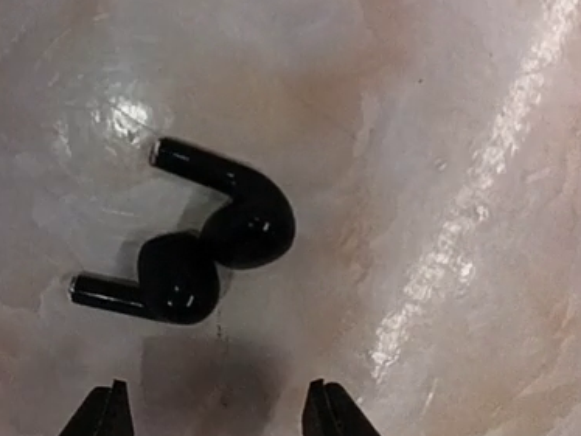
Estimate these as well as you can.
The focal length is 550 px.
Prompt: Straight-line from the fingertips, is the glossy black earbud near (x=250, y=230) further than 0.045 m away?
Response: No.

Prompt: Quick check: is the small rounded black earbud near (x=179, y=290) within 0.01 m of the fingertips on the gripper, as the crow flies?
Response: No.

